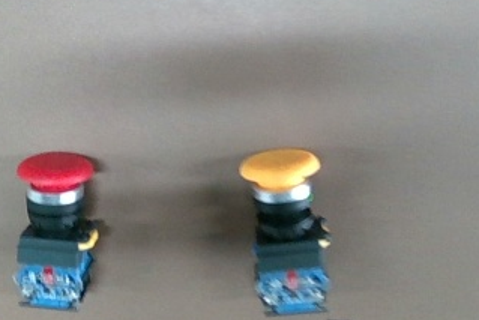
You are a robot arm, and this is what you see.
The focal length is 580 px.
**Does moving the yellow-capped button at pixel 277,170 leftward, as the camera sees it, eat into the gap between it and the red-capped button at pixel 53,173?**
yes

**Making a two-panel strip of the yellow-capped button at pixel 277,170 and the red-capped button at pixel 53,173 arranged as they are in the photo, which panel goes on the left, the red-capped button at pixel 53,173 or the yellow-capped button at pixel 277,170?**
the red-capped button

